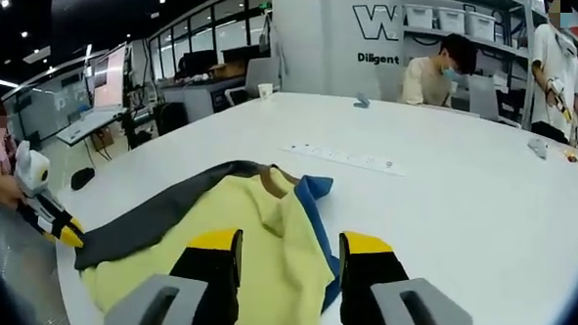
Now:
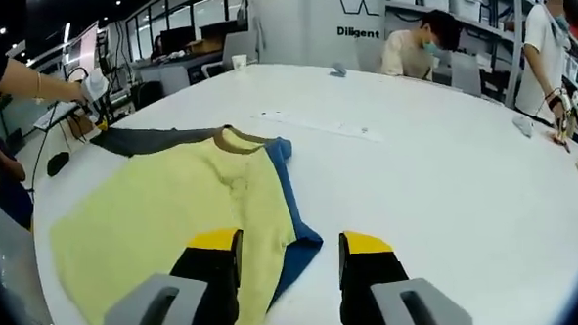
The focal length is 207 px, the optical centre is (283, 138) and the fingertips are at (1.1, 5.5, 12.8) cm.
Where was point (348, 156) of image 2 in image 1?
[375, 190]
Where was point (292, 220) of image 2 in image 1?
[327, 261]
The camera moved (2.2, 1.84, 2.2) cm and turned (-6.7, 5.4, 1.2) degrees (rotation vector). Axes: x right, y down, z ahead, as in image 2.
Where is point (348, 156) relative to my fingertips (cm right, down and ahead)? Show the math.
In image 1: (375, 190)
Lens distortion: small
With the camera's turn undone = (375, 190) rotated by (6.7, -5.4, -1.2) degrees = (352, 162)
Parallax in y = 162 − 156 = 6 px, too small to triangulate
Depth ≈ 32.7 cm
Right of the camera ≈ 10.7 cm
Down from the camera ≈ 2.9 cm
From the fingertips = (right, down, depth) − fingertips = (10.7, 2.9, 32.7) − (1.1, 5.5, 12.8) = (9.6, -2.6, 19.9) cm
Between the fingers? no
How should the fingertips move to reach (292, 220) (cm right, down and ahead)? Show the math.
In image 1: (327, 261)
Lens distortion: too large to triangulate
Depth ≈ 21.5 cm
Right of the camera ≈ 1.0 cm
Down from the camera ≈ 9.1 cm
From the fingertips = (right, down, depth) − fingertips = (1.0, 9.1, 21.5) − (1.1, 5.5, 12.8) = (-0.1, 3.6, 8.7) cm
Between the fingers? no
